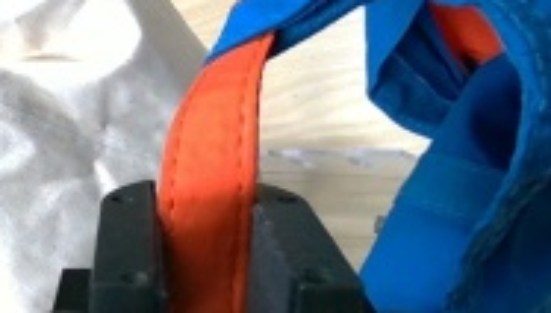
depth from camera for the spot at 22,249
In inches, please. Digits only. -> 9.3
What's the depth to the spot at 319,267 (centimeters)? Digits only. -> 8.0
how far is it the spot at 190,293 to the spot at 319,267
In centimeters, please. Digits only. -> 3.1
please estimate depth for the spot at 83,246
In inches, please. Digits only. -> 9.7
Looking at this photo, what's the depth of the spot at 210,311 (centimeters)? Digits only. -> 10.3
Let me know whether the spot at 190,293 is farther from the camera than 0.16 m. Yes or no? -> No
